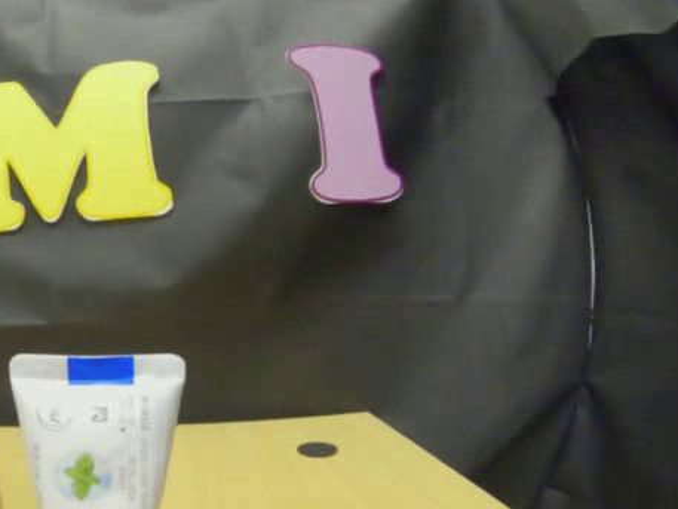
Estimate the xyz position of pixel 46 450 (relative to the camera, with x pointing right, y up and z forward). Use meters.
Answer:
(-0.064, -0.051, 0.085)

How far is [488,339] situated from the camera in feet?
2.55

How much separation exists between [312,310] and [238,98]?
391 millimetres

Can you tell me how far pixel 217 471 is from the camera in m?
0.50

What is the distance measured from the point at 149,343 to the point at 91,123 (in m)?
0.41

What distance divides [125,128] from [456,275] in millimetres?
579

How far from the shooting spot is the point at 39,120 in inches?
25.40

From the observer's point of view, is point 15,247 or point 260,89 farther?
point 260,89

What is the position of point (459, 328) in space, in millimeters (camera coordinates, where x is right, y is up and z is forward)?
(206, -122, 768)

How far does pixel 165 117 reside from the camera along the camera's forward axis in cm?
69.2

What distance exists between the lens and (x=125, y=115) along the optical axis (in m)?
0.68

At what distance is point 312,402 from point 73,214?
1.641 feet

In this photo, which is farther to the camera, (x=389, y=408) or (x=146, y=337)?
(x=389, y=408)

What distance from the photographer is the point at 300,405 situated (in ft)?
2.35

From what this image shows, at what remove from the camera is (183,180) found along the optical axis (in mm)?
683

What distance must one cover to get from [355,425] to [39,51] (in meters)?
0.89

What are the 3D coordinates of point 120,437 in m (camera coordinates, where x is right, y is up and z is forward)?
(-0.047, -0.047, 0.092)

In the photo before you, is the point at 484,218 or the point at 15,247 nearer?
the point at 15,247

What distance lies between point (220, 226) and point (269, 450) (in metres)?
0.36

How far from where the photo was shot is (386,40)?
2.552ft

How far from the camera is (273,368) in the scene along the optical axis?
2.307 feet
